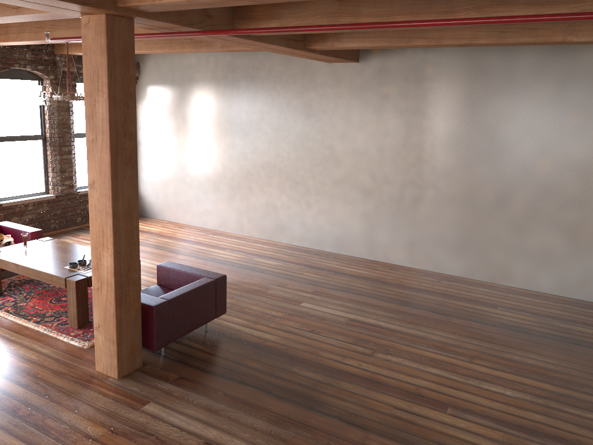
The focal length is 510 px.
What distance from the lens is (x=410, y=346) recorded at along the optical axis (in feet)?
17.6

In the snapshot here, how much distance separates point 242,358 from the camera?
4968mm

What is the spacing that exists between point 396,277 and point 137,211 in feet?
14.0

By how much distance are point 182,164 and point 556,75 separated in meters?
6.57

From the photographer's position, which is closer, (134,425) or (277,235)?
(134,425)

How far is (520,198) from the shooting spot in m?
7.02

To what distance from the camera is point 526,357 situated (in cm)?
518

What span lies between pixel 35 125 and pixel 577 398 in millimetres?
8748

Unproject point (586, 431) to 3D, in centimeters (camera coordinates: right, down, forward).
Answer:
(227, 182, 402)

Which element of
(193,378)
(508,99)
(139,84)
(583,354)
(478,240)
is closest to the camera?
(193,378)

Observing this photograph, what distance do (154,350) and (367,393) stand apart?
1963 mm

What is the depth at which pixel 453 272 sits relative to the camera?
25.0 feet

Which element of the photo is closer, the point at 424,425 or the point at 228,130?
the point at 424,425

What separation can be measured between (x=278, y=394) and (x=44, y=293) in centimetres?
361

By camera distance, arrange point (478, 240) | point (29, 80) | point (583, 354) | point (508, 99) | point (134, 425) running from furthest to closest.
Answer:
point (29, 80) > point (478, 240) > point (508, 99) > point (583, 354) > point (134, 425)

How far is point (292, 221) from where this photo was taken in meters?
8.92

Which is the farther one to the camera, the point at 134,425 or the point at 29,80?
the point at 29,80

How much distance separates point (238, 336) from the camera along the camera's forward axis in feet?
17.8

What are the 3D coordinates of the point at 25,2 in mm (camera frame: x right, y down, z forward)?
(-1892, -1371, 3577)

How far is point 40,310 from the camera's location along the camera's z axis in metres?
5.86

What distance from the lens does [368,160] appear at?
317 inches

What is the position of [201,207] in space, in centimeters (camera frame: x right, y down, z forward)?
(-184, 17, 991)

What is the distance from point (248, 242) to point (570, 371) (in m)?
5.45
